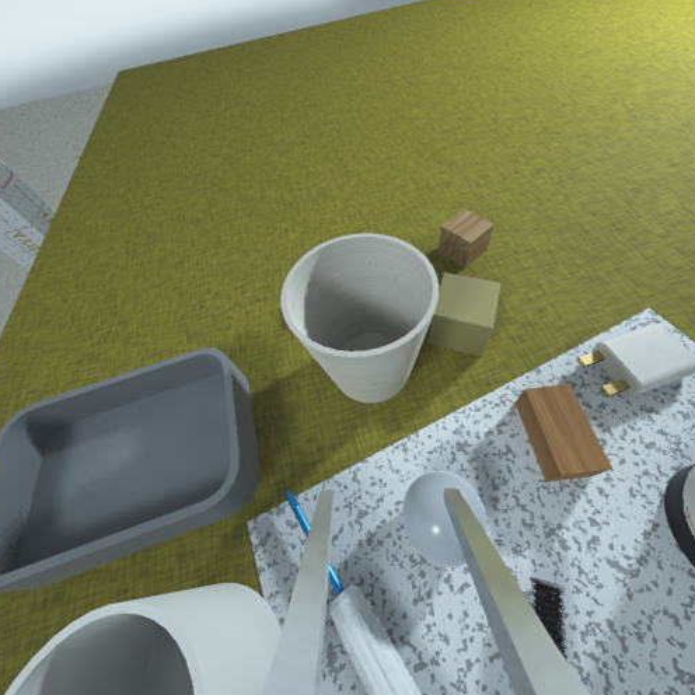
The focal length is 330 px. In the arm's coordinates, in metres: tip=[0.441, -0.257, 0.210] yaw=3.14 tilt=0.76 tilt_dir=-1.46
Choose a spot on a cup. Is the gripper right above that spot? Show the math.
Cup: at (362, 311)
Going straight down, the gripper lands at: (394, 519)
Error right in the image ≈ -0.013 m
Error up in the image ≈ 0.130 m
Image right, in the arm's axes = (cos(yaw), sin(yaw)) = (cos(3.14), sin(3.14)) = (-1.000, 0.002)
Image up, in the arm's axes = (-sin(yaw), cos(yaw)) = (-0.002, -1.000)
Move = error right × image right + error up × image up = -0.013 × (-1.000, 0.002) + 0.130 × (-0.002, -1.000) = (0.013, -0.130) m
New position = tip + move = (0.441, -0.257) + (0.013, -0.130) = (0.454, -0.387) m
Distance to move = √(0.013² + (-0.130)²) = 0.131 m
Lined up (within 0.02 m)? 0.131 ≥ 0.02, so no
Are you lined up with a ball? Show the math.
Ball: at (435, 519)
Going straight down, the gripper lands at: (394, 519)
Error right in the image ≈ 0.020 m
Error up in the image ≈ -0.003 m
Image right, in the arm's axes = (cos(yaw), sin(yaw)) = (cos(3.14), sin(3.14)) = (-1.000, 0.002)
Image up, in the arm's axes = (-sin(yaw), cos(yaw)) = (-0.002, -1.000)
Move = error right × image right + error up × image up = 0.020 × (-1.000, 0.002) + (-0.003) × (-0.002, -1.000) = (-0.020, 0.003) m
New position = tip + move = (0.441, -0.257) + (-0.020, 0.003) = (0.421, -0.254) m
Distance to move = √((-0.020)² + 0.003²) = 0.02022 m
Lined up (within 0.02 m)? 0.02022 ≥ 0.02, so no
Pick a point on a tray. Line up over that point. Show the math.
Tray: at (111, 472)
Going straight down, the gripper lands at: (394, 519)
Error right in the image ≈ -0.189 m
Error up in the image ≈ 0.030 m
Image right, in the arm's axes = (cos(yaw), sin(yaw)) = (cos(3.14), sin(3.14)) = (-1.000, 0.002)
Image up, in the arm's axes = (-sin(yaw), cos(yaw)) = (-0.002, -1.000)
Move = error right × image right + error up × image up = -0.189 × (-1.000, 0.002) + 0.030 × (-0.002, -1.000) = (0.189, -0.030) m
New position = tip + move = (0.441, -0.257) + (0.189, -0.030) = (0.630, -0.287) m
Distance to move = √(0.189² + (-0.030)²) = 0.191 m
Lined up already (within 0.02 m)? 0.191 ≥ 0.02, so no
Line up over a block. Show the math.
Block: at (561, 433)
Going straight down, the gripper lands at: (394, 519)
Error right in the image ≈ 0.098 m
Error up in the image ≈ 0.038 m
Image right, in the arm's axes = (cos(yaw), sin(yaw)) = (cos(3.14), sin(3.14)) = (-1.000, 0.002)
Image up, in the arm's axes = (-sin(yaw), cos(yaw)) = (-0.002, -1.000)
Move = error right × image right + error up × image up = 0.098 × (-1.000, 0.002) + 0.038 × (-0.002, -1.000) = (-0.098, -0.038) m
New position = tip + move = (0.441, -0.257) + (-0.098, -0.038) = (0.343, -0.295) m
Distance to move = √((-0.098)² + (-0.038)²) = 0.105 m
Lined up already (within 0.02 m)? 0.105 ≥ 0.02, so no
